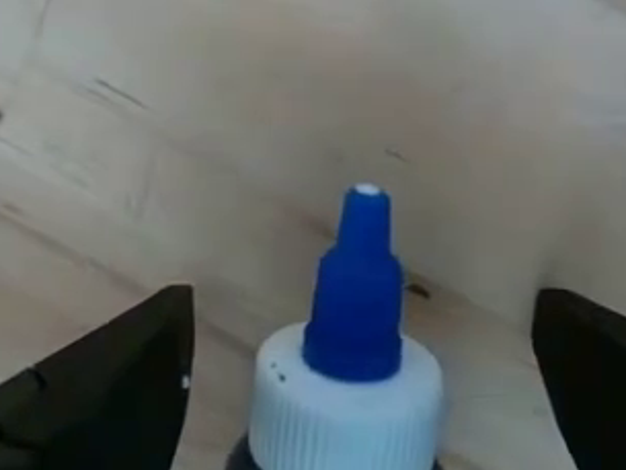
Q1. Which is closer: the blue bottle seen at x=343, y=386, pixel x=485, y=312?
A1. blue bottle seen at x=343, y=386

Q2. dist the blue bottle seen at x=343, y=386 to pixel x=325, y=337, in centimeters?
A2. 0.7

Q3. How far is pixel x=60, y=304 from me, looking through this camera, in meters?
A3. 0.116

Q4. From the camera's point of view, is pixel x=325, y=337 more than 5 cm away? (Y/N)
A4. Y

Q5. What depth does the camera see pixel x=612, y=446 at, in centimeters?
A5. 8.6

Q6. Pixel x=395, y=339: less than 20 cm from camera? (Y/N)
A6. Y

